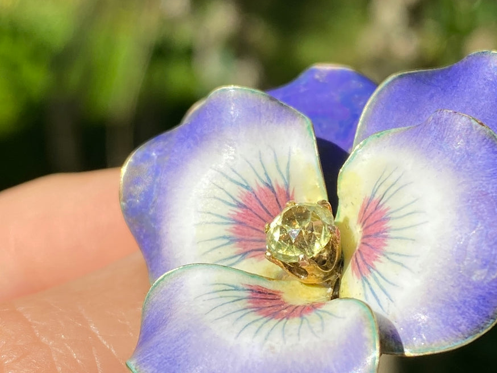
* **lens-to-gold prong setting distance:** 7 centimetres
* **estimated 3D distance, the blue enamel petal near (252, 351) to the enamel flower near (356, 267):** 1 centimetre
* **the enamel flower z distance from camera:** 7 centimetres
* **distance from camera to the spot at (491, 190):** 6 centimetres
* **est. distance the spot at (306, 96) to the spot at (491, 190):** 2 centimetres
